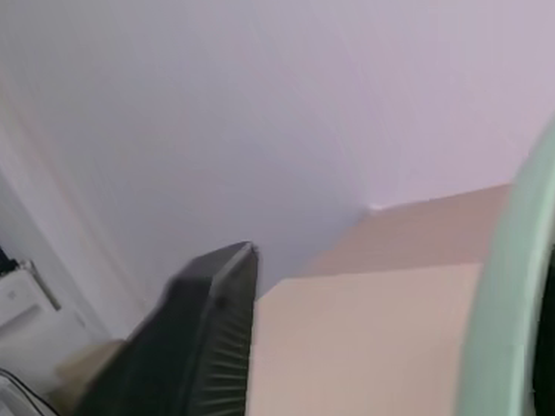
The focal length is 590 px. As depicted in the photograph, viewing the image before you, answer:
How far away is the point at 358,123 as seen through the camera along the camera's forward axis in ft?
2.623

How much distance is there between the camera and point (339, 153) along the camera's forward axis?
844 millimetres

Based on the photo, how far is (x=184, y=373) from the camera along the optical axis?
6.5 centimetres

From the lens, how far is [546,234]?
0.248 ft

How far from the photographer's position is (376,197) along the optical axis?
840 millimetres

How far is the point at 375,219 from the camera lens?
33.05 inches

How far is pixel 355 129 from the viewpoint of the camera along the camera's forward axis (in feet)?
2.647

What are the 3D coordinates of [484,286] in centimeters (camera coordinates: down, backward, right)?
(1.1, -7.9, 2.9)

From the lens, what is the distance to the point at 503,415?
68mm

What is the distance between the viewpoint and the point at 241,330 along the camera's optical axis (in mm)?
84
